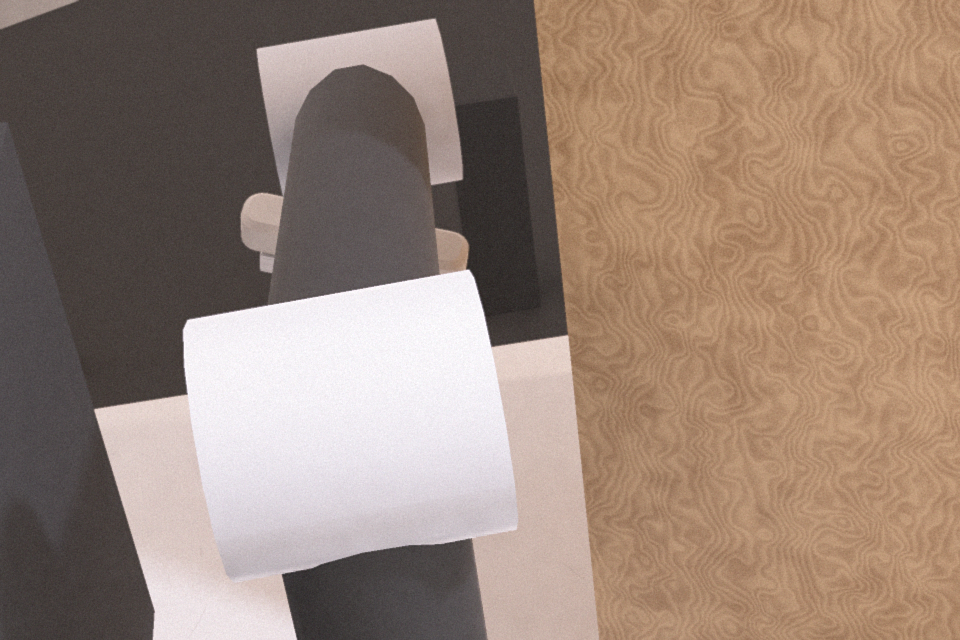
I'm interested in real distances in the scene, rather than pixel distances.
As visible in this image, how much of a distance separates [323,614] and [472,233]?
91.99 inches

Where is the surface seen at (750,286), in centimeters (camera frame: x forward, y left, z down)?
(87.6, -13.4, -1.7)

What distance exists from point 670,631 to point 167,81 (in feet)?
10.430

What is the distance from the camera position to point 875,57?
0.776 meters

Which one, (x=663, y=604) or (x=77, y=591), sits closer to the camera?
(x=77, y=591)

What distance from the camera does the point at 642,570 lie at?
1.025 meters

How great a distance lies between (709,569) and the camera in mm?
1002

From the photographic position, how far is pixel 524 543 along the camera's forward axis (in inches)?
50.02

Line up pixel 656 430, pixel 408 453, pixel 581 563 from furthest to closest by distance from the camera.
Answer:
pixel 581 563, pixel 656 430, pixel 408 453

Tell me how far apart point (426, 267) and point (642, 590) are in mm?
322

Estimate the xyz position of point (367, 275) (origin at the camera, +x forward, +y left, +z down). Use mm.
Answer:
(743, 47, -19)

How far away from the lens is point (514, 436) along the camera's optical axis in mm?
1371

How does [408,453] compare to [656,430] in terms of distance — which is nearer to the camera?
[408,453]

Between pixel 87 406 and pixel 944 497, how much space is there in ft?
1.496

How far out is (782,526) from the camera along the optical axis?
0.959 meters

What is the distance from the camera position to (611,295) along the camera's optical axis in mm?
916

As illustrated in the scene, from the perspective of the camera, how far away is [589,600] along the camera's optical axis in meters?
1.216

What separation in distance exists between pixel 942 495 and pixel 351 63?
0.436 metres

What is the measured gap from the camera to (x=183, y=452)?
140.1 cm

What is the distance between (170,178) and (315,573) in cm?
304.7

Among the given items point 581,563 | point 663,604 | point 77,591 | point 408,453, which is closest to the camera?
point 408,453

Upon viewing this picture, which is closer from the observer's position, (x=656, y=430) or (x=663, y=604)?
(x=656, y=430)

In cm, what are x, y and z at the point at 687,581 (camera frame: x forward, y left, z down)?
(101.5, -11.9, 15.0)
